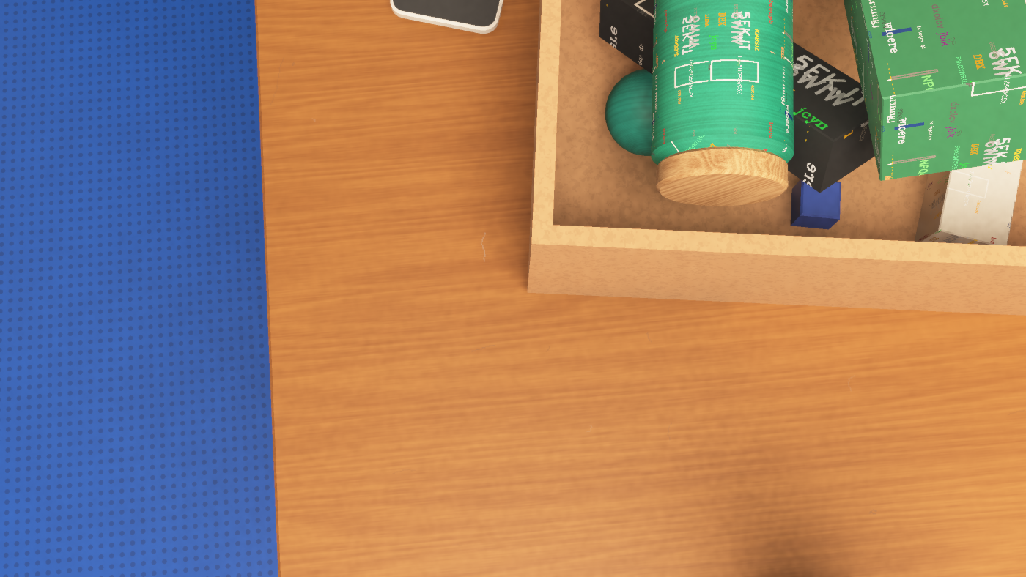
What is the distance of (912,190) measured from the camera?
68.7cm

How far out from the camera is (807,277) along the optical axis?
1.966 feet

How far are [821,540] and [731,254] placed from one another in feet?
0.681

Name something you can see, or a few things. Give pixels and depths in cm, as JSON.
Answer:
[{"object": "jar", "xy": [722, 99], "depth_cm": 53.4}]

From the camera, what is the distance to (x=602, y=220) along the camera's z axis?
2.235 feet

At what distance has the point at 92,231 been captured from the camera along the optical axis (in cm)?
135.5

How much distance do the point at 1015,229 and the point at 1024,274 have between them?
124mm

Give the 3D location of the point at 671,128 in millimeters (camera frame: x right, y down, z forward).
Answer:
(86, -86, 548)

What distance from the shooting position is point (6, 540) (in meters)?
1.263

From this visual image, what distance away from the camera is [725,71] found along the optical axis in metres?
0.537

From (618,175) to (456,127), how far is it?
11.6 centimetres

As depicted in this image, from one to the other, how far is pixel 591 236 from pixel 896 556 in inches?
11.39

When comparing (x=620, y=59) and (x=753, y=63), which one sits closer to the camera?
(x=753, y=63)

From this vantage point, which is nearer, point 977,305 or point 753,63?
point 753,63

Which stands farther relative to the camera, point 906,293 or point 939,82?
point 906,293

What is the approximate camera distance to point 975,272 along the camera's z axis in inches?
22.53

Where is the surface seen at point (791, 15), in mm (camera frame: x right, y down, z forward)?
(155, -153, 565)

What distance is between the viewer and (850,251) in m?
0.556
